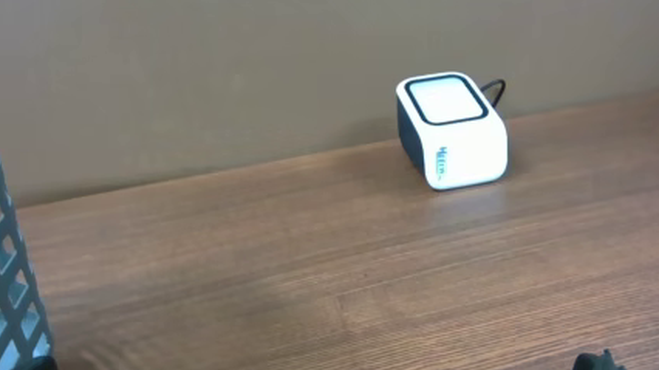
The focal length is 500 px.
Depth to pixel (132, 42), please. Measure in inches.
Maybe 21.9 inches.
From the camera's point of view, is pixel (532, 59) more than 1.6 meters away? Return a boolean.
false
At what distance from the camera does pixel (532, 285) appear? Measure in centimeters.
It's 37.9 centimeters away.
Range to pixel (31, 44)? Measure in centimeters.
It's roughly 53.4 centimeters from the lens.
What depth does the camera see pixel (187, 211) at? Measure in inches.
21.2 inches from the camera.
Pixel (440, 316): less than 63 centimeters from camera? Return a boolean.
true
